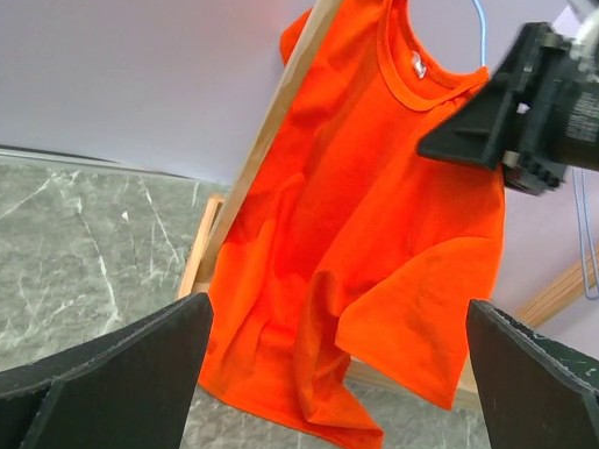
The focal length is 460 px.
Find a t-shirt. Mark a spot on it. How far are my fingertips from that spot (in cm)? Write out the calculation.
Where the fingertips would meet: pixel (338, 307), depth ≈ 14.9 cm
T-shirt: pixel (362, 244), depth ≈ 42.3 cm
Forward = object depth - fingertip depth = 42.3 - 14.9 = 27.4 cm
Right of the fingertips ≈ 1.1 cm
Down from the fingertips ≈ -2.5 cm
Total distance = √(forward² + right² + down²) = √(27.4² + 1.1² + (-2.5)²) = 27.5 cm
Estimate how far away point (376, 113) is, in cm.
47.2
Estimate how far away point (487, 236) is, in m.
0.348
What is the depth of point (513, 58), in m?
0.309
